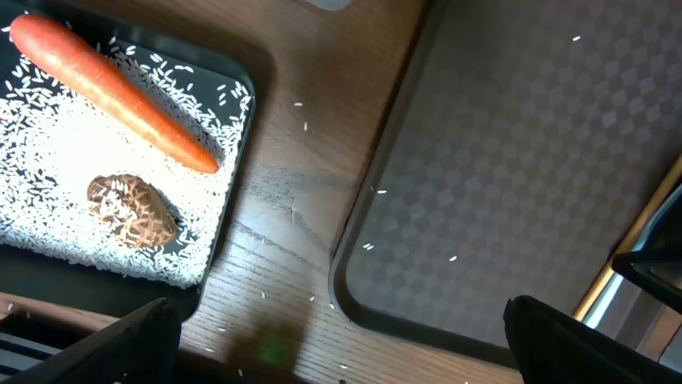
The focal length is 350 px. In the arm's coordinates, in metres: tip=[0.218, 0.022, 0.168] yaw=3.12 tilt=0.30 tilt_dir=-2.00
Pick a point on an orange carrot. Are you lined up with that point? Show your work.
Orange carrot: at (53, 47)
Spot straight below the gripper: (314, 194)
Error right in the picture ≈ -0.157 m
Error up in the picture ≈ 0.096 m
Picture right, in the arm's axes = (cos(yaw), sin(yaw)) = (cos(3.12), sin(3.12)) = (-1.000, 0.022)
Picture up, in the arm's axes = (-sin(yaw), cos(yaw)) = (-0.022, -1.000)
Move = error right · picture right + error up · picture up = -0.157 · (-1.000, 0.022) + 0.096 · (-0.022, -1.000) = (0.155, -0.099) m
New position = tip + move = (0.218, 0.022) + (0.155, -0.099) = (0.373, -0.077) m
Length of the move = √(0.155² + (-0.099)²) = 0.184 m
Lined up (within 0.02 m)? 0.184 ≥ 0.02, so no
